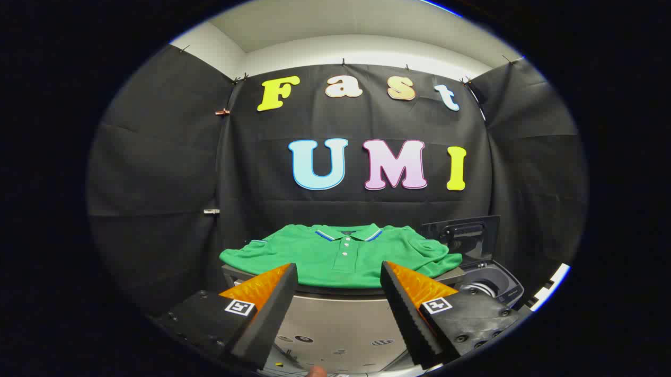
> So how far away from us is the point at (217, 173) in this picture? No need to be exact. Use a full sentence.
The image puts the point at (217, 173) at a depth of 849 mm.
> Which is further off, the point at (353, 160) or the point at (400, 292)? Use a full sentence.
Between the point at (353, 160) and the point at (400, 292), the greater distance from the camera belongs to the point at (353, 160).
> In this picture, how far from the camera is the point at (265, 191)? No need to be exact. Use a full sentence.
From where the picture was taken, the point at (265, 191) is about 897 mm away.
> From the camera, how far is the point at (413, 199)? No need to be exact. Tell me briefly.
The camera depth at the point at (413, 199) is 888 mm.
> I want to know how far the point at (359, 101) is from the camera. No need to be exact. Use a full sentence.
The distance between the lens and the point at (359, 101) is 901 mm.
